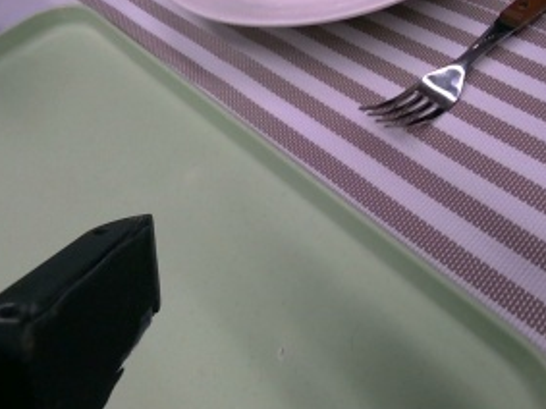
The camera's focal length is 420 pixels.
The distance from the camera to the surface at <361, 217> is 6.6 inches.
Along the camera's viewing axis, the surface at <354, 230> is 6.8 inches out.
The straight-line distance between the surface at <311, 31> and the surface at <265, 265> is 6.0 inches.
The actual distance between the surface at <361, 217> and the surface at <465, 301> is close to 2.0 inches.
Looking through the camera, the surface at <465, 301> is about 5.7 inches away.
